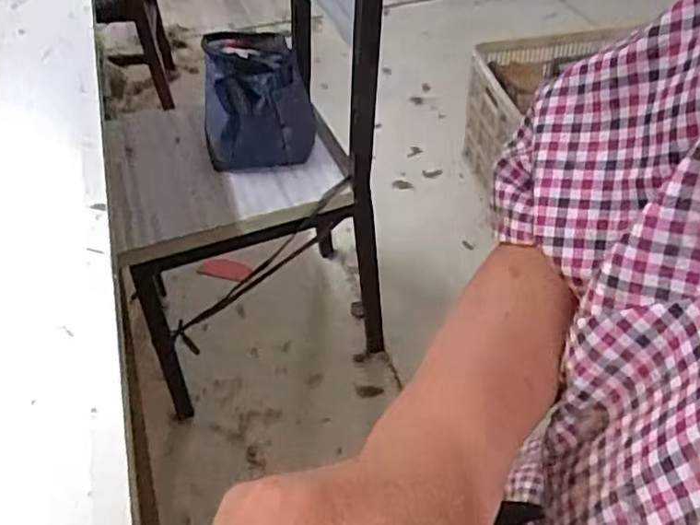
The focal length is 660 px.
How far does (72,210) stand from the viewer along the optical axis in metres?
0.536

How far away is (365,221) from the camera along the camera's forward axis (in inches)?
41.84

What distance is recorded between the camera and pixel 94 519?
1.128ft

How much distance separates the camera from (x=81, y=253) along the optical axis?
1.632ft

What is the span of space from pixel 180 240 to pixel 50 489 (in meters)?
0.635

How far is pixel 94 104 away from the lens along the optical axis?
0.649 metres

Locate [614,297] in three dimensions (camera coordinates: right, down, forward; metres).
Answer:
(0.106, 0.014, 0.264)

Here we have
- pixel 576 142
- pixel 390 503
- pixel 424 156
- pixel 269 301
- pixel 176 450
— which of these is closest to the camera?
pixel 390 503

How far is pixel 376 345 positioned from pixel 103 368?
879 mm

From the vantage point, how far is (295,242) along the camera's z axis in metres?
1.086

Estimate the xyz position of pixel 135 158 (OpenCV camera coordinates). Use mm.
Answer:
(-349, -169, 1081)

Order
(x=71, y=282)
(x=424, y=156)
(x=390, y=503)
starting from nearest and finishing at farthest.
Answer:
(x=390, y=503) < (x=71, y=282) < (x=424, y=156)

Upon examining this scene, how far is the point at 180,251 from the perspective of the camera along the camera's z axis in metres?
0.971

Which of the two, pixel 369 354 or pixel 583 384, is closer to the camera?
pixel 583 384

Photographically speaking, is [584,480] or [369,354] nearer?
[584,480]

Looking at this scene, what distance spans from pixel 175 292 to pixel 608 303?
118.7 centimetres

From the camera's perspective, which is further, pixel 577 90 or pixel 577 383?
pixel 577 90

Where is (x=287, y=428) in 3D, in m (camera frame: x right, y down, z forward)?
(-0.115, 0.307, 1.221)

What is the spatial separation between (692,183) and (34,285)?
0.424m

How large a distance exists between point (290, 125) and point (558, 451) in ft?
2.641

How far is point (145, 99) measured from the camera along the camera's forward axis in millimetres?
1916

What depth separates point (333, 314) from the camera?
1.358 metres

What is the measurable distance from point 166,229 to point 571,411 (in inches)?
30.83
